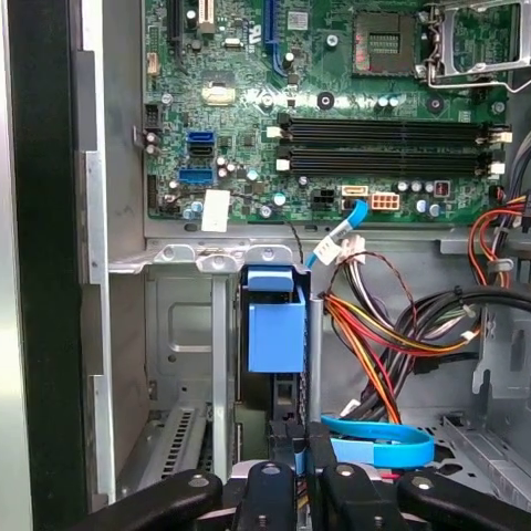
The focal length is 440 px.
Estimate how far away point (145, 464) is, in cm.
23.7
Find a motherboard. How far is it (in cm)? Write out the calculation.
Pixel: (295, 105)
Opposite edges: (144, 112), (506, 112)
Apparent size = 506 − 144 = 362 px
Real size ≈ 24.1 cm
Distance from the camera = focal length × real size / apparent size = 440 × 24.1 / 362 = 29.3 cm
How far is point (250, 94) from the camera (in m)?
0.286
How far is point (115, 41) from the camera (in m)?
0.236
